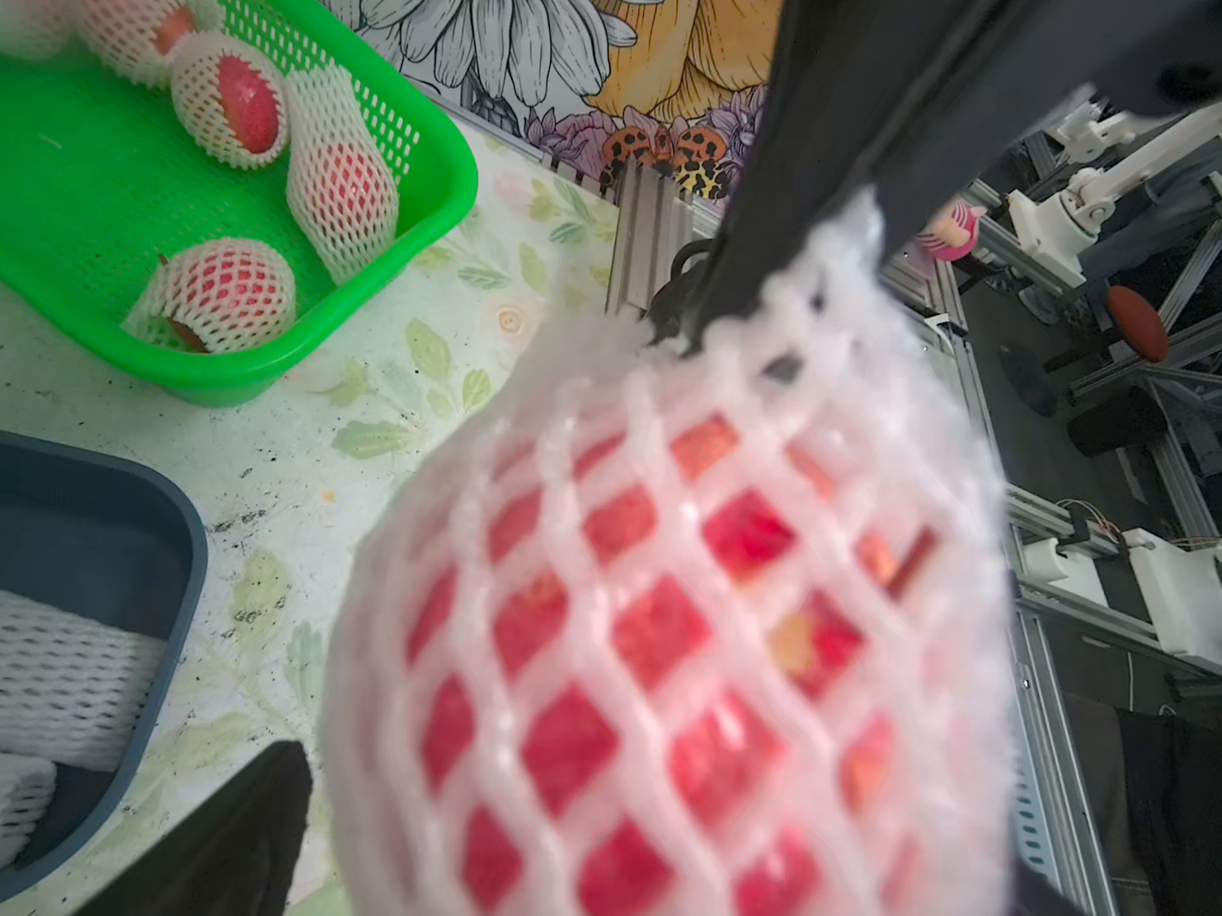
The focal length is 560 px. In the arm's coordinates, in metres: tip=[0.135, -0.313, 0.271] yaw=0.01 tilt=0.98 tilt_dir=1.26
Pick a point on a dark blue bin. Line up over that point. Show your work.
Dark blue bin: at (64, 525)
Where the gripper would land: (381, 751)
Gap right in the picture ~ -0.172 m
Gap up in the picture ~ 0.101 m
Picture right, in the arm's axes = (cos(yaw), sin(yaw)) = (cos(0.01), sin(0.01)) = (1.000, 0.010)
Picture up, in the arm's axes = (-sin(yaw), cos(yaw)) = (-0.010, 1.000)
Move = gap right * picture right + gap up * picture up = -0.172 * (1.000, 0.010) + 0.101 * (-0.010, 1.000) = (-0.173, 0.099) m
Goal = tip + move = (0.135, -0.313) + (-0.173, 0.099) = (-0.038, -0.214) m
Distance to move = sqrt((-0.173)**2 + 0.099**2) = 0.199 m
Lined up already (within 0.02 m)? 0.199 >= 0.02, so no
